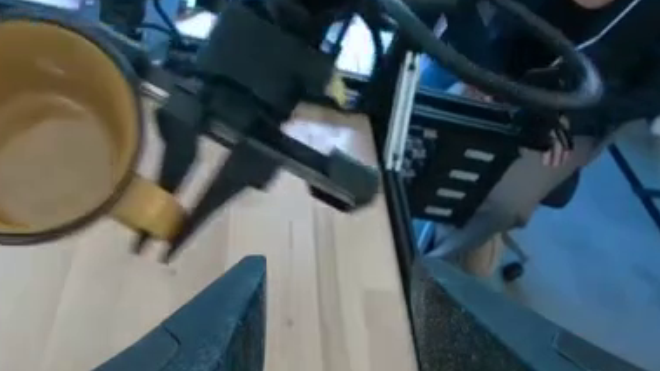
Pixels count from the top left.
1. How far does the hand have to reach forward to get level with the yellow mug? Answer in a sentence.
The yellow mug is 7.7in ahead.
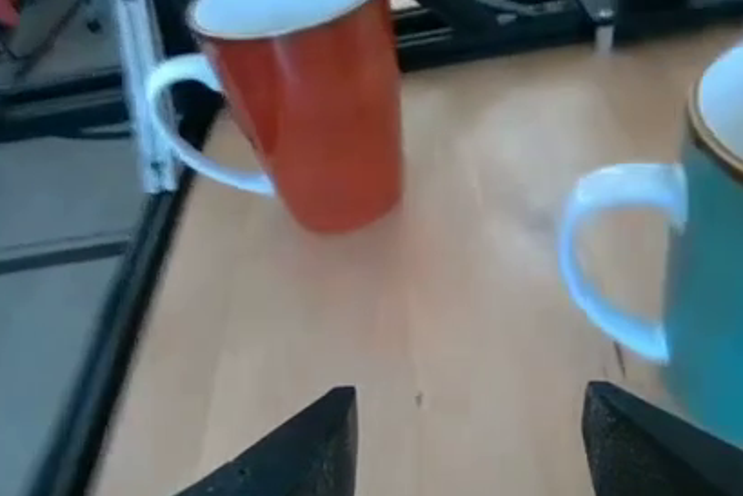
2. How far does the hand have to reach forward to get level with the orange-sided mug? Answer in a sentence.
The orange-sided mug is 7.3in ahead.
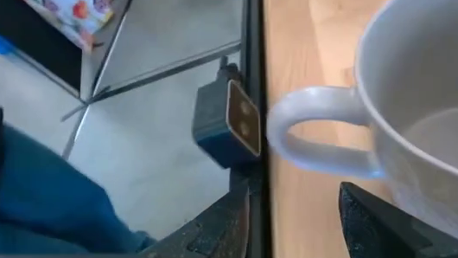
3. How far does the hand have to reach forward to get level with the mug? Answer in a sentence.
The mug is 2.3in ahead.
